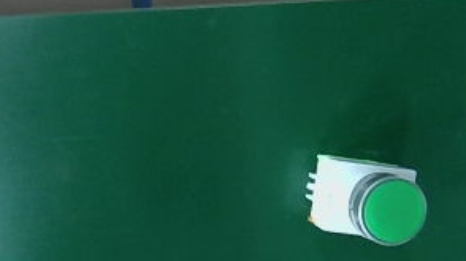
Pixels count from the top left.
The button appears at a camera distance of 299 millimeters.
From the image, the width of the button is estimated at 27 millimeters.
